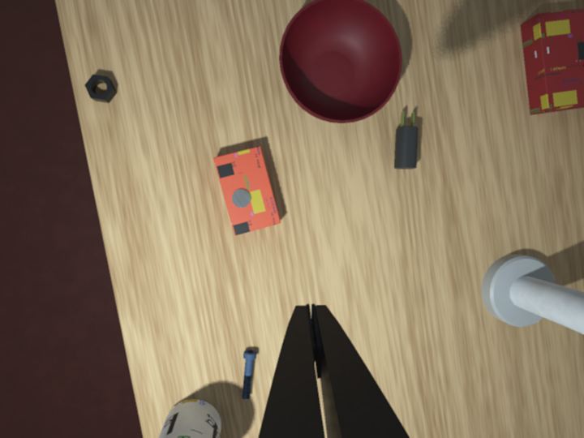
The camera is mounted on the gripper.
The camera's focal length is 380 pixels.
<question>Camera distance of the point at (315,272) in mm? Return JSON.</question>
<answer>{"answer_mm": 459}</answer>
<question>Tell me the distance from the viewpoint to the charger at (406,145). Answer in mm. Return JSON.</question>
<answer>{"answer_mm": 437}</answer>
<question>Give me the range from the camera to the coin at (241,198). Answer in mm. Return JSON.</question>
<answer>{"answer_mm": 419}</answer>
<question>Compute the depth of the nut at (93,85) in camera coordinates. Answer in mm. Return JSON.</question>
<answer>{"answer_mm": 415}</answer>
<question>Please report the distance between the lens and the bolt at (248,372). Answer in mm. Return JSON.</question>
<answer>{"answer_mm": 444}</answer>
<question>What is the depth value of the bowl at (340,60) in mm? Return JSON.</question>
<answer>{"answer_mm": 446}</answer>
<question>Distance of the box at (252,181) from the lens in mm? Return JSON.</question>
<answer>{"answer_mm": 422}</answer>
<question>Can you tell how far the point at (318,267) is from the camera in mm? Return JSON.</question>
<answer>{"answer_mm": 459}</answer>
